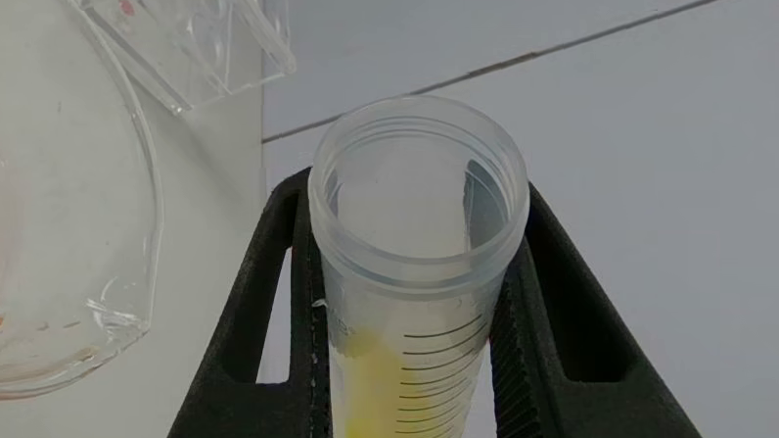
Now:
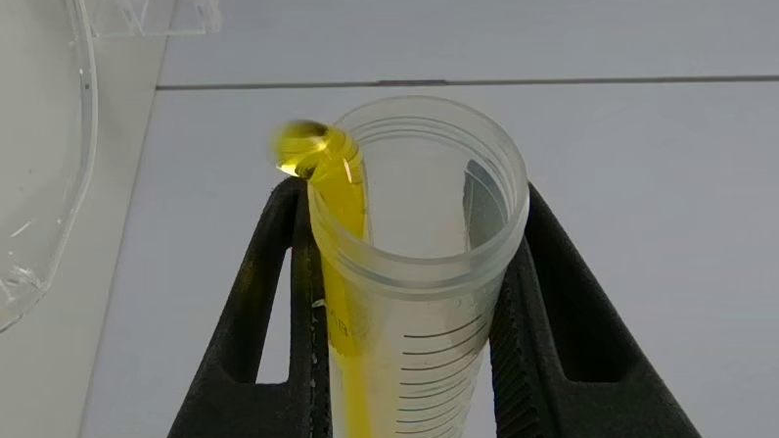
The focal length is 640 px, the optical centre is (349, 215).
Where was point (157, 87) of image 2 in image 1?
[262, 141]
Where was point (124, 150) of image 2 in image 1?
[240, 207]
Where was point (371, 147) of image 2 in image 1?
moved
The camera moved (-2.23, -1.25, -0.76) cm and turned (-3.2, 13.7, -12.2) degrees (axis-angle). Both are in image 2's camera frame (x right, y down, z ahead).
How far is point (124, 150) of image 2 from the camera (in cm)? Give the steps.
Match in image 1: (240, 207)
Lens distortion: small
Corrected for the turn = (240, 207) rotated by (3.2, -13.7, 12.2) degrees = (82, 128)
Parallax in x = 82 - 124 = -42 px
Pixels from centre = 82 - 349 = -267 px
Depth = (focal length * move right - pixels from centre * move ahead) / parallax = (640 * (-2.23) - (-267) * (-0.76)) / (-42) = (-1427.2 - 202.92) / (-42) = -1630.12 / (-42) = 38.8 cm
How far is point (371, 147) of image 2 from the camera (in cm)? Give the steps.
Match in image 1: it moved, so can't triangulate
Depth by eye ≈ 11.7 cm
